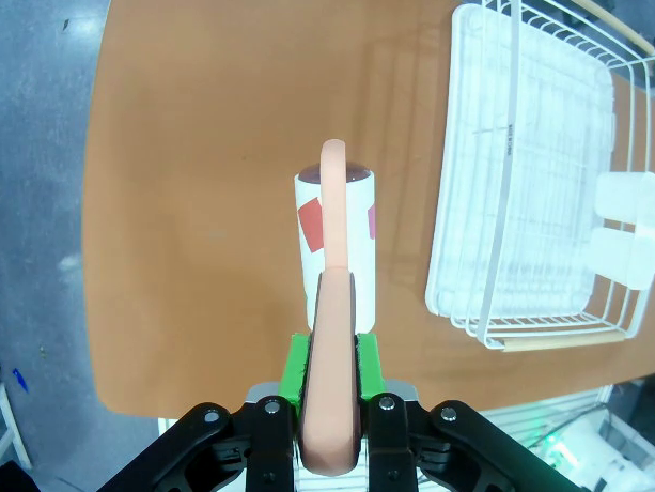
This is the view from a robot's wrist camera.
Tell me the distance from the camera to the surface at column 153, row 264. Report lengths in centimetres.
Answer: 42
Which sits further from the lens, the surface at column 28, row 332 or the surface at column 465, row 343?
Answer: surface at column 28, row 332
depth of the surface at column 610, row 409
Report lengths in centimetres.
Answer: 81
Guess how far the surface at column 544, row 364 is from the lens. Report lengths in centimetres.
Answer: 57
Not the pixel distance, the real one: how far is the surface at column 28, row 332 from the surface at column 544, row 364 in centimetres?
Answer: 154
What's the z-distance of the surface at column 523, row 462 from the camera in centimetres?
Answer: 7
Find the distance between the surface at column 106, row 463 and the camera. Report lengths in centimetres.
Answer: 123
